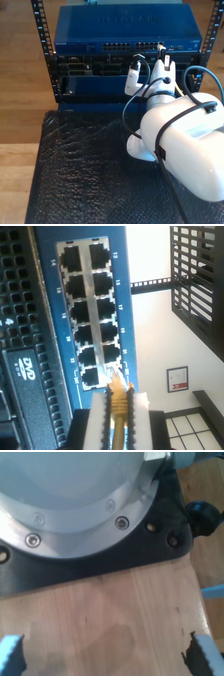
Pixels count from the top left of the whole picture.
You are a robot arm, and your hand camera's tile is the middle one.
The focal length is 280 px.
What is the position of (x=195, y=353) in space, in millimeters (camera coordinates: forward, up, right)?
(4004, -222, 1182)

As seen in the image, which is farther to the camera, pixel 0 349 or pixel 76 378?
pixel 76 378

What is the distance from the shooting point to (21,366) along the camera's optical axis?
15.1 centimetres

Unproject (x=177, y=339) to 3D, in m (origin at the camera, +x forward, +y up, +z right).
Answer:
(3.805, -0.022, 0.884)

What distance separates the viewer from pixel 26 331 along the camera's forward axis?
0.474 feet

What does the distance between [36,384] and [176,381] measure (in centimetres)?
438.6

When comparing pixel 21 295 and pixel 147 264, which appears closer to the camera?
pixel 21 295

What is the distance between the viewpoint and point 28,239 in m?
0.129

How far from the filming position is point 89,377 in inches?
6.81

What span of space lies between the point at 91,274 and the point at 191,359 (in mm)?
4105

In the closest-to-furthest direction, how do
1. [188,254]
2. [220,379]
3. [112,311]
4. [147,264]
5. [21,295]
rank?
[21,295], [112,311], [188,254], [147,264], [220,379]

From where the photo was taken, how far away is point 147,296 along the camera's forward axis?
333.5cm

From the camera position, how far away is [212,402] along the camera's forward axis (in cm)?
430.4

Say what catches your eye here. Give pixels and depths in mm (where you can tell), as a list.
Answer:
- switch [81,314]: 156 mm
- cable [117,406]

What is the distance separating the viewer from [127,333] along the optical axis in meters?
0.164

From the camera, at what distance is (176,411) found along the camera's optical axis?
177.36 inches

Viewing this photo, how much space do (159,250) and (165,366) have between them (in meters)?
1.787

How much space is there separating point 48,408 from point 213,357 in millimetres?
4259
